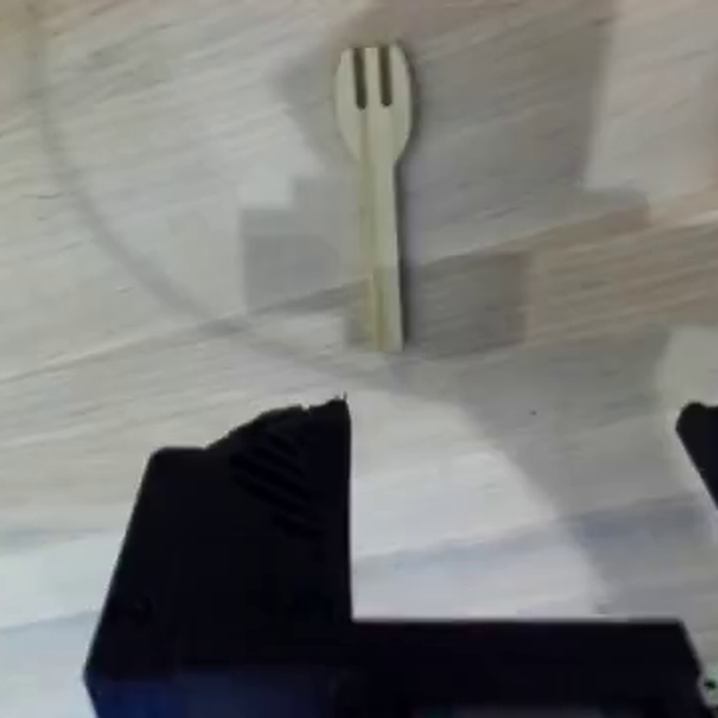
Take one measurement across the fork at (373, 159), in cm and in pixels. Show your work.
Real span: about 11.3 cm
Endpoints: (373, 44), (373, 346)
Span in pixels = 346 - 44 = 302 px
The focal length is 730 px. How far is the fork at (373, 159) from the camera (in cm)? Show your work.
Depth = focal length * real span / span in pixels = 730 * 11.3 / 302 = 27.3 cm
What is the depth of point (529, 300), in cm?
28.5
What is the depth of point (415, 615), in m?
0.37
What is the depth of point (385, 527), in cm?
34.4
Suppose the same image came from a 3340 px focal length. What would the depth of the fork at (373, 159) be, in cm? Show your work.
Depth = focal length * real span / span in pixels = 3340 * 11.3 / 302 = 125.0 cm
